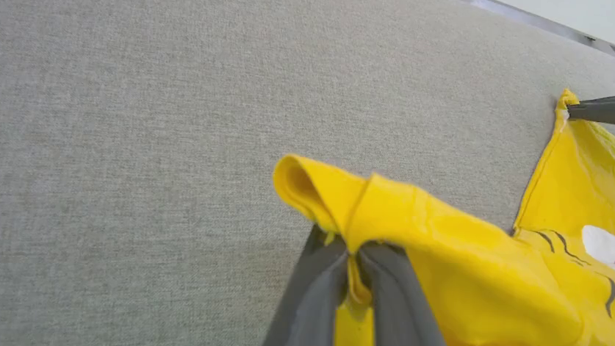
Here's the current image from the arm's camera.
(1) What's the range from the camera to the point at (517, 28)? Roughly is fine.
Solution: Its depth is about 41 centimeters.
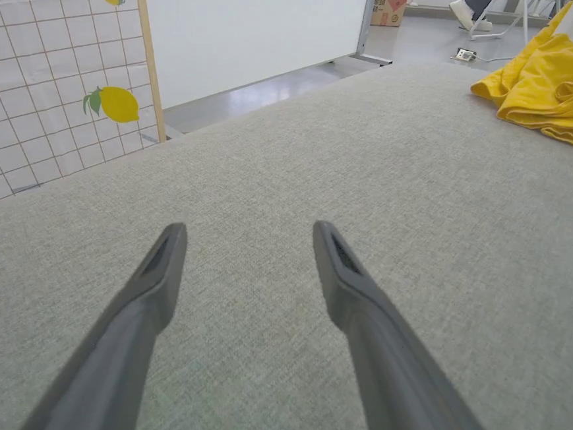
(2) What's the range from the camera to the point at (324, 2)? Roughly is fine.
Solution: Its depth is about 123 centimeters.
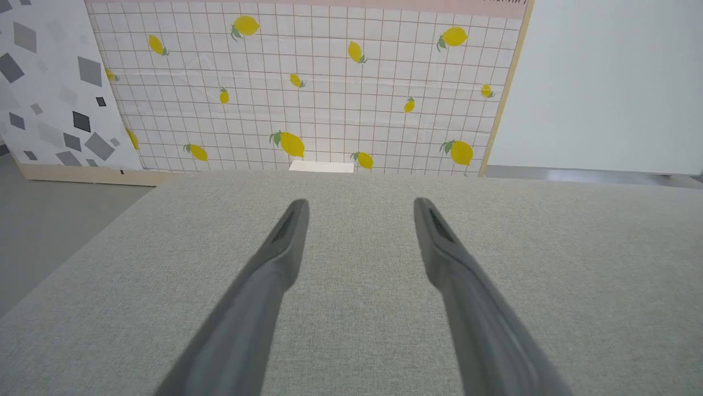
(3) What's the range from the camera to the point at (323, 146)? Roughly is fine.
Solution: Its depth is about 93 centimeters.
